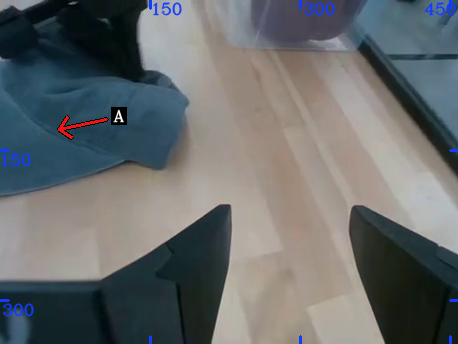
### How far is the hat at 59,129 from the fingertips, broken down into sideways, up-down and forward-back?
Go 17.4 cm to the left, 0.2 cm up and 14.7 cm forward.

